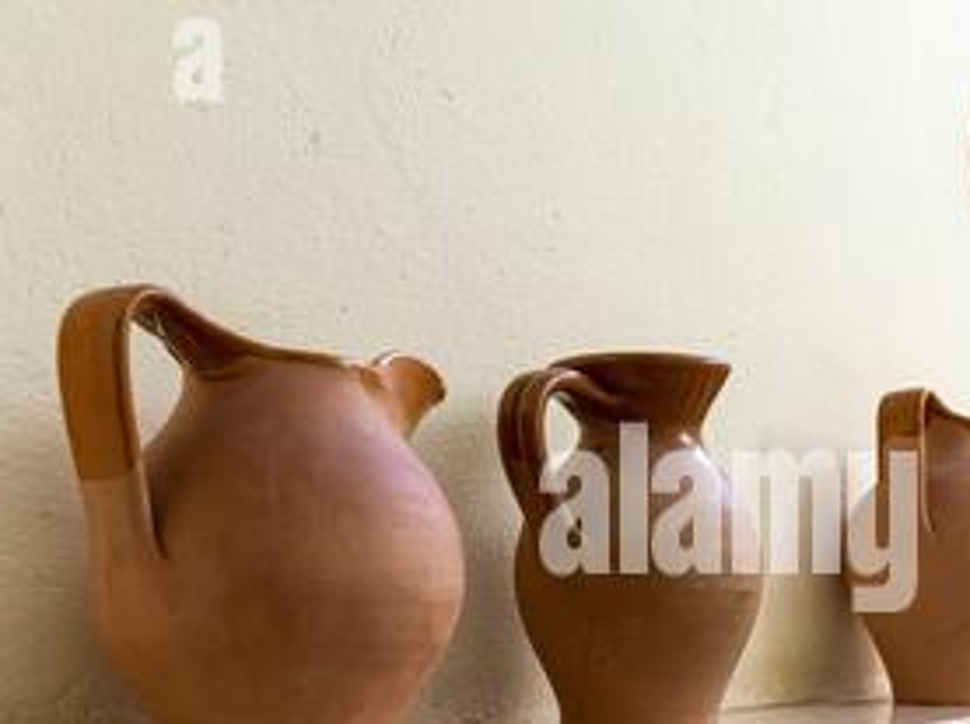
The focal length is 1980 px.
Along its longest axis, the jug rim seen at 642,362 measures 5 inches.
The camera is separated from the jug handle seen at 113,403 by 43 inches.
